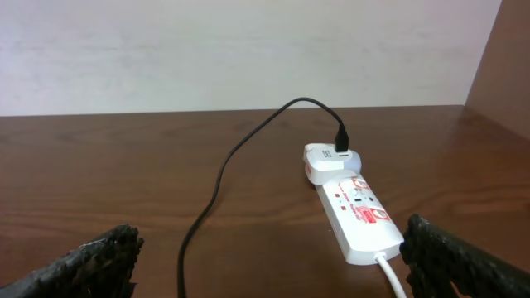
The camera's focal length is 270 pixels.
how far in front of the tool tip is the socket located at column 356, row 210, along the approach ~180 millimetres.
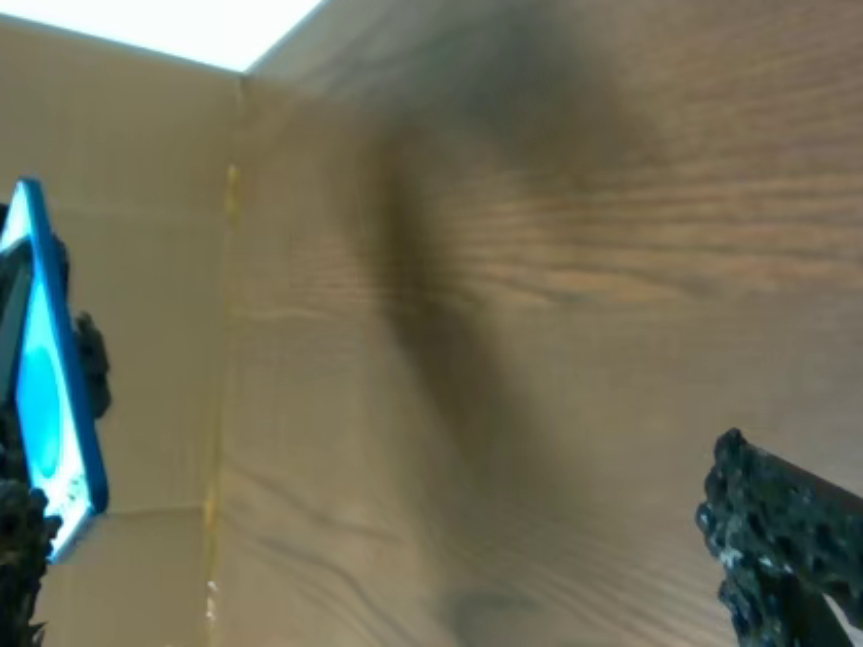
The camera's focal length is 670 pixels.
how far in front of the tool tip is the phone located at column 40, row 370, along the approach ~156 millimetres.
